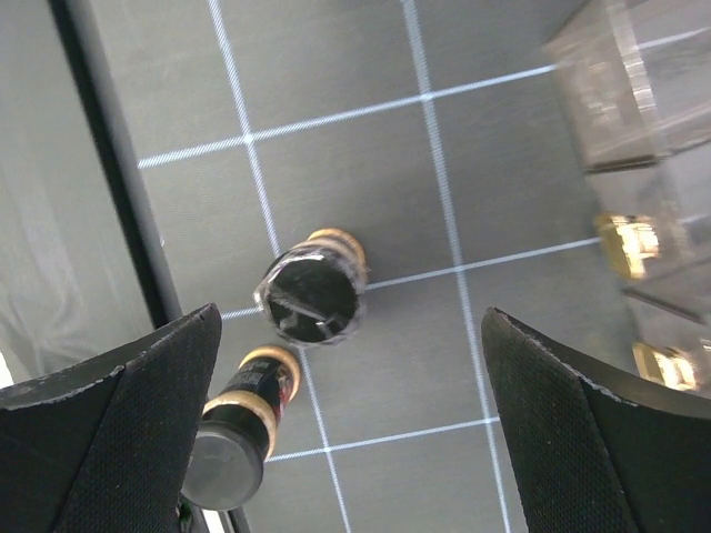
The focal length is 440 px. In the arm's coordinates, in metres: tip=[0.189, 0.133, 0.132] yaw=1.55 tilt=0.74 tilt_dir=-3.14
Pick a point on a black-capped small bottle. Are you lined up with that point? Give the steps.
Black-capped small bottle: pixel (309, 291)
Spot straight below the gripper: (350, 306)
Error right in the picture ≈ -0.016 m
Error up in the picture ≈ 0.006 m
Picture right, in the arm's axes = (cos(yaw), sin(yaw)) = (cos(1.55), sin(1.55)) = (0.021, 1.000)
Picture up, in the arm's axes = (-sin(yaw), cos(yaw)) = (-1.000, 0.021)
Move = error right × picture right + error up × picture up = -0.016 × (0.021, 1.000) + 0.006 × (-1.000, 0.021) = (-0.006, -0.016) m
New position = tip + move = (0.189, 0.133) + (-0.006, -0.016) = (0.183, 0.117) m
Distance to move = √((-0.006)² + (-0.016)²) = 0.017 m
Lined up (within 0.02 m)? 0.017 < 0.02, so yes
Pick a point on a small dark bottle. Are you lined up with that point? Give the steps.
Small dark bottle: pixel (236, 439)
Spot straight below the gripper: (350, 306)
Error right in the picture ≈ -0.048 m
Error up in the picture ≈ -0.059 m
Picture right, in the arm's axes = (cos(yaw), sin(yaw)) = (cos(1.55), sin(1.55)) = (0.021, 1.000)
Picture up, in the arm's axes = (-sin(yaw), cos(yaw)) = (-1.000, 0.021)
Move = error right × picture right + error up × picture up = -0.048 × (0.021, 1.000) + (-0.059) × (-1.000, 0.021) = (0.058, -0.049) m
New position = tip + move = (0.189, 0.133) + (0.058, -0.049) = (0.247, 0.084) m
Distance to move = √(0.058² + (-0.049)²) = 0.076 m
Lined up (within 0.02 m)? 0.076 ≥ 0.02, so no
